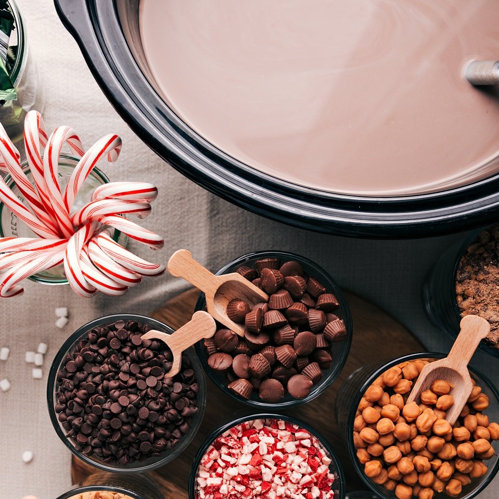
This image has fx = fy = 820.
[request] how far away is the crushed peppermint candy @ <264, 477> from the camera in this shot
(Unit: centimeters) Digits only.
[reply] 46.4
